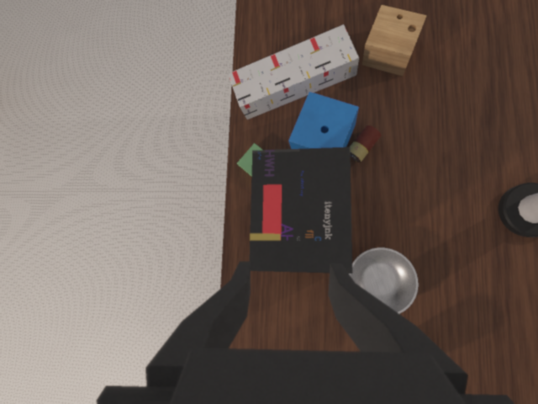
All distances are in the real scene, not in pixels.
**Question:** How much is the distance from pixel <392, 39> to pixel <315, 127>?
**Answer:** 20.9 centimetres

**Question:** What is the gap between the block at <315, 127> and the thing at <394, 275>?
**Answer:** 15.8 centimetres

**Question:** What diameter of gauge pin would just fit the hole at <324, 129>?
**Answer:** 1.4 centimetres

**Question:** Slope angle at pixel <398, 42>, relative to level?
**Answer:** 0 deg

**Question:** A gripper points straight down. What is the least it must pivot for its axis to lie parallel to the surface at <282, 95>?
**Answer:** 0 deg

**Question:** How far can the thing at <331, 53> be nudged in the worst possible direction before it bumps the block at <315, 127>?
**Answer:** 3.4 centimetres

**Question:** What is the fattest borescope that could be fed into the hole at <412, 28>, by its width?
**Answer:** 1.4 centimetres

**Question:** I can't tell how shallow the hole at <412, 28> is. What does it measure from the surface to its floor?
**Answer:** 1.0 centimetres

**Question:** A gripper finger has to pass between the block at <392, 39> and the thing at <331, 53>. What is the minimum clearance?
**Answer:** 1.8 centimetres

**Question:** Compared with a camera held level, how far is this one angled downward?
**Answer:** 76 deg

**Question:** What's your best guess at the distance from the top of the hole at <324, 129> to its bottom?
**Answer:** 1.9 centimetres

